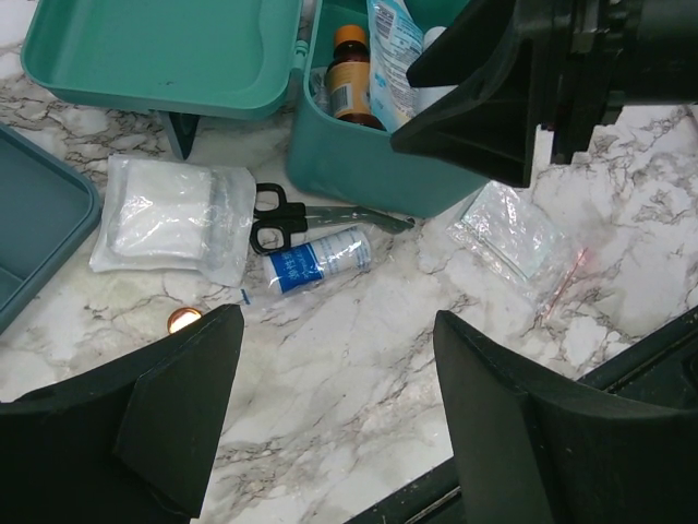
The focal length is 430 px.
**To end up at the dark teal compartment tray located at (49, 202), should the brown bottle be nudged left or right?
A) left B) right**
A

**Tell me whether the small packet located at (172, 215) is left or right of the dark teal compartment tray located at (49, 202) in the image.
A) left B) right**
B

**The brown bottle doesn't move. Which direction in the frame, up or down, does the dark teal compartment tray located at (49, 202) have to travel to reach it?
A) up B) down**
A

